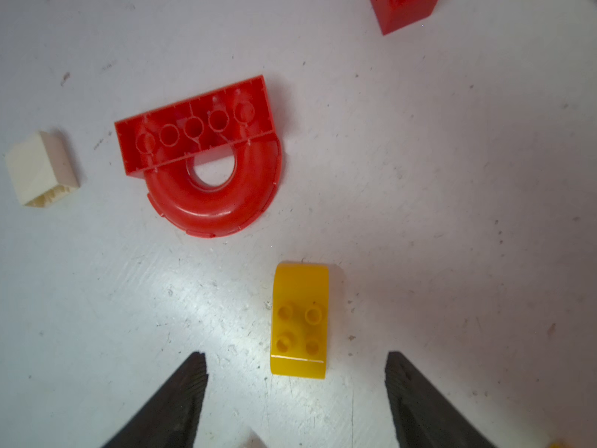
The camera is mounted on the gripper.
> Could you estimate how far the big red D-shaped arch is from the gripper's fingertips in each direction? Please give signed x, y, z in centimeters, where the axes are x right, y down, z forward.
[-5.8, -9.0, 6.0]
